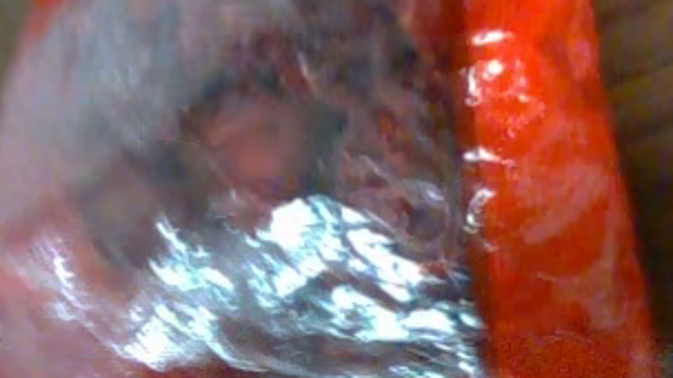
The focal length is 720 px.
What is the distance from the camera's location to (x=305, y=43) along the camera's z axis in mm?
99

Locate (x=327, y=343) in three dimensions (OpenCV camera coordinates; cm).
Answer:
(-0.1, 2.2, 10.1)

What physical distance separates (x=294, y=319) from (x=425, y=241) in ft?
0.08

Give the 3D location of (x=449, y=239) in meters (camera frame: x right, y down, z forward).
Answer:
(0.014, 0.006, 0.091)

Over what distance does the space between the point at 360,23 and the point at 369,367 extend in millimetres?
46

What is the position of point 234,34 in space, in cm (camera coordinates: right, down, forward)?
(-1.5, -2.2, 10.7)

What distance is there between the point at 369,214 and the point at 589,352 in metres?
0.03

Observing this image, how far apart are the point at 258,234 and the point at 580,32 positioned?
0.170 feet

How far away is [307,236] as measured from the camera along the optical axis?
0.10 meters

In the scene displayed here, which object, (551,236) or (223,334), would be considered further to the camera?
(223,334)

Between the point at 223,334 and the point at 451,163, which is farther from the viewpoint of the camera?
the point at 223,334

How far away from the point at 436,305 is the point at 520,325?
0.01m

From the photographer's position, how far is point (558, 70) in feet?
0.28

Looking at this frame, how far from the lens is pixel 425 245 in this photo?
3.64 inches

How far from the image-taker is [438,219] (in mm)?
91

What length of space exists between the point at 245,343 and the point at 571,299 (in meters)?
0.05

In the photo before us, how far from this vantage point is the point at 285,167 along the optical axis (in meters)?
0.10

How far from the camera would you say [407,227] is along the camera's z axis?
0.306ft

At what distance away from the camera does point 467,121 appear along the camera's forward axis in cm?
8.9

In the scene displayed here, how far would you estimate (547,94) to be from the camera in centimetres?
8.5
